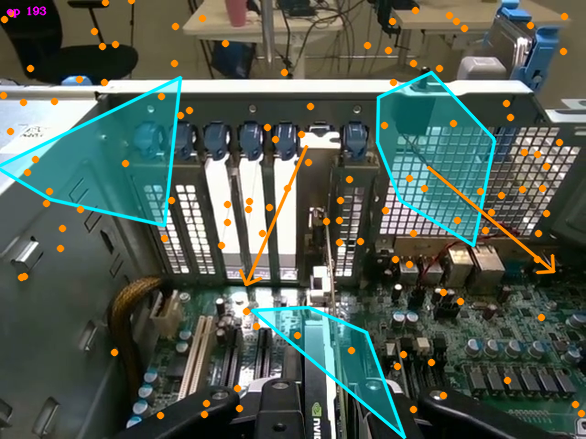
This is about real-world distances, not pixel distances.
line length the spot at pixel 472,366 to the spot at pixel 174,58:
304.8cm
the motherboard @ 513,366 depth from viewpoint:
22.7cm
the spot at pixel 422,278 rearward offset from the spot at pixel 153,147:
4.6cm
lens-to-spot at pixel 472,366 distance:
22.8cm
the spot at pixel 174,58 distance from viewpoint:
275.5cm
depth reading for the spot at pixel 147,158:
21.1cm
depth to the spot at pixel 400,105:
18.8cm
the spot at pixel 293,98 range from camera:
19.4cm
